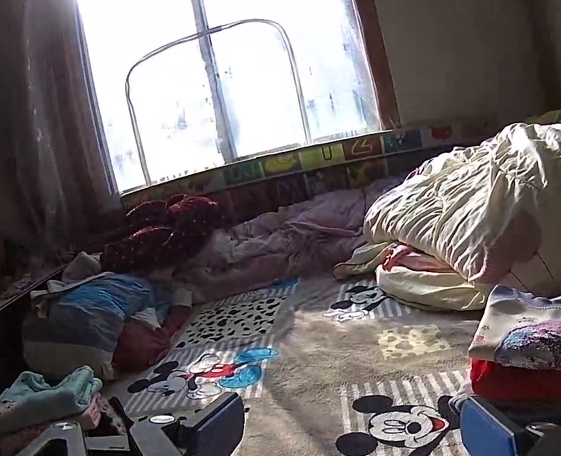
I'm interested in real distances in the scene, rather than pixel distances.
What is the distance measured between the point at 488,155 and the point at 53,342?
133.1 cm

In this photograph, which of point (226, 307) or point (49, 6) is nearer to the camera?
point (226, 307)

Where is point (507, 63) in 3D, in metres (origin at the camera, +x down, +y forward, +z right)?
(-0.760, 1.702, 0.954)

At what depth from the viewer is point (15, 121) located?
1893 millimetres

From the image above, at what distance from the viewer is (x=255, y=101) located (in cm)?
192.4

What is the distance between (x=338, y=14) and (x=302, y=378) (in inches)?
62.13

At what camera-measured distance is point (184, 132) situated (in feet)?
6.56

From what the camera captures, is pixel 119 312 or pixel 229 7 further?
pixel 229 7

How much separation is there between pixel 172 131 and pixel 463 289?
1513 mm

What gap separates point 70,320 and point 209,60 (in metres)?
1.27

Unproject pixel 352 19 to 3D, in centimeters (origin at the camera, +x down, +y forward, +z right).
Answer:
(-91.6, 179.4, 27.6)

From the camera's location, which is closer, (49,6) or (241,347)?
(241,347)

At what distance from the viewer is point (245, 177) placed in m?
1.92

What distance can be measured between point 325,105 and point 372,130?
0.23 metres

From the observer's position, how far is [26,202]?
1981 millimetres

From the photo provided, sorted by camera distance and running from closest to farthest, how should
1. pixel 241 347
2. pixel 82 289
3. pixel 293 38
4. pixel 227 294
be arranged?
pixel 241 347
pixel 82 289
pixel 227 294
pixel 293 38

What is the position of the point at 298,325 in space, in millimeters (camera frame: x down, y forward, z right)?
(247, 1125, 44)

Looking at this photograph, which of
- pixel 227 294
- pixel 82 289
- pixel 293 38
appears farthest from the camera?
pixel 293 38

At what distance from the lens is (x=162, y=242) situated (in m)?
1.52

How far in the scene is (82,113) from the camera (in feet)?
6.61

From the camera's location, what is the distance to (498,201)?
910 mm

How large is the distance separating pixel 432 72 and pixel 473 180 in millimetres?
909

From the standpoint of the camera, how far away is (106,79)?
2.00 metres
